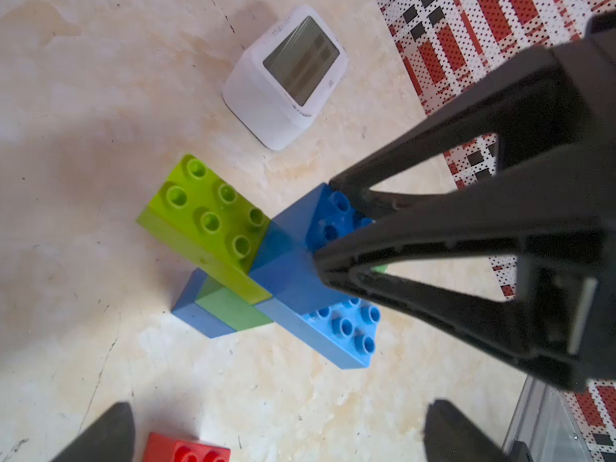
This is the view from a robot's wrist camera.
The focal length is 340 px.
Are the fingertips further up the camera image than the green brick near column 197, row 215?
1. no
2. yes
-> 1. no
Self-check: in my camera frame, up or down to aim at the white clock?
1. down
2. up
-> 2. up
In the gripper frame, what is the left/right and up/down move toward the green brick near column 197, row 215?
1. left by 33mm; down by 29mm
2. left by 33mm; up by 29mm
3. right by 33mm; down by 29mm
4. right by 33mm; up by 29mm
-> 2. left by 33mm; up by 29mm
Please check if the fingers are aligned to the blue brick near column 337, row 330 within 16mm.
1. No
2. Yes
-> 1. No
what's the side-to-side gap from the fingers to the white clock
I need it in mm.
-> Right by 10mm.
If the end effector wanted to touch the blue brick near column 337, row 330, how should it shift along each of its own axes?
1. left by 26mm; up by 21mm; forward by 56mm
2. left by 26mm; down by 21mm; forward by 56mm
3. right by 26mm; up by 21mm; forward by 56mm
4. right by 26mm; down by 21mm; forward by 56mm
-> 4. right by 26mm; down by 21mm; forward by 56mm
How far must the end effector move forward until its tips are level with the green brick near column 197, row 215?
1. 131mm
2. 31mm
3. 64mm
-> 3. 64mm
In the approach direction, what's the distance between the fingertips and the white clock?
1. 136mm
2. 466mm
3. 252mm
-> 3. 252mm
